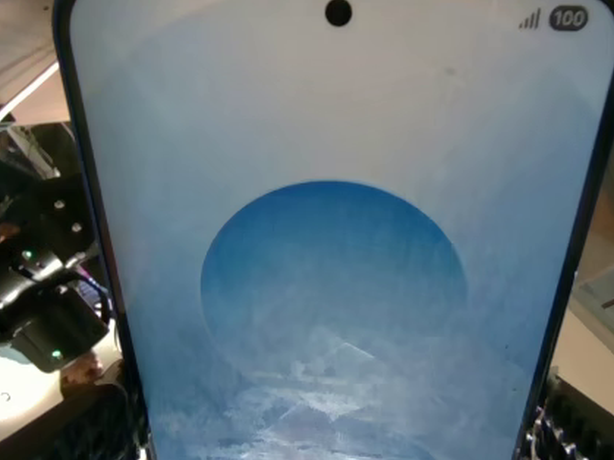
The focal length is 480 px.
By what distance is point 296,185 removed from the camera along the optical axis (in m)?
0.074

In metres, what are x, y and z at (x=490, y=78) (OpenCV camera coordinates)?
(0.025, -0.021, 0.064)

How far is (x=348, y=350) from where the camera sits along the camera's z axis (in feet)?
0.283

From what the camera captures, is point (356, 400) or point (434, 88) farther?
point (356, 400)

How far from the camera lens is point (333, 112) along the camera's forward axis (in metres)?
0.068

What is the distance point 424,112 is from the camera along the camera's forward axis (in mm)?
67

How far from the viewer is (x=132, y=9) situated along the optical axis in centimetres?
6.5

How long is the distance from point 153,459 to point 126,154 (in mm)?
67

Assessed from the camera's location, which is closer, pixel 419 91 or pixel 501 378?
pixel 419 91

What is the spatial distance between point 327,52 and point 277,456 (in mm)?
80

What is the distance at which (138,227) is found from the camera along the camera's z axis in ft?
0.260

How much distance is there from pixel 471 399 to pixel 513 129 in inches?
2.04

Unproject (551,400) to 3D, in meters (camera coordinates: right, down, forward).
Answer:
(0.047, 0.032, 0.087)

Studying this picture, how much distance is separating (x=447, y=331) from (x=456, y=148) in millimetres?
33

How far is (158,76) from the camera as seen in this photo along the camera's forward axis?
6.9 cm

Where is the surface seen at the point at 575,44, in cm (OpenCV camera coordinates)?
(3.6, -2.5, 6.1)

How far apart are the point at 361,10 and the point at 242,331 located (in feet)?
0.184

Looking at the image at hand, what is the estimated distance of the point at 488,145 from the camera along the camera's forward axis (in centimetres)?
6.8

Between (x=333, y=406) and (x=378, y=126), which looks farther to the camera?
(x=333, y=406)

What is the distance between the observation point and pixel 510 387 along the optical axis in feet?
0.285
